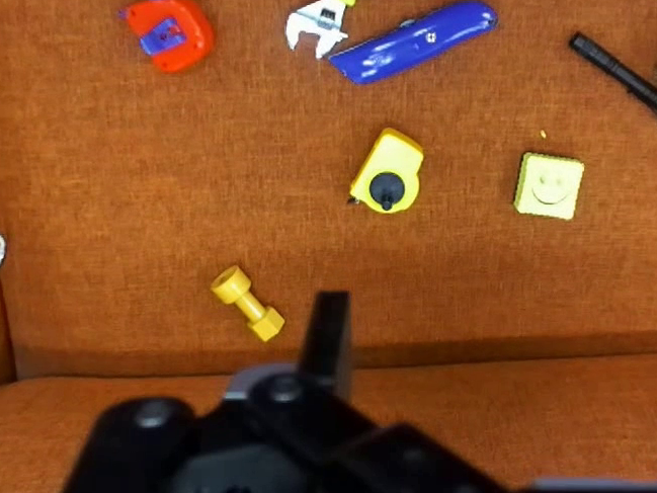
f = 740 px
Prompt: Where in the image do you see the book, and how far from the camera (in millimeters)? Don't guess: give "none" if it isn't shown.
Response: none

Prompt: Depth of the black pen-like stick from the viewer (millimeters)? Don't guess: give "none" if it isn't shown.
Response: 629 mm

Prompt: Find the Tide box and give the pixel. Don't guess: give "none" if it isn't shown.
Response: none

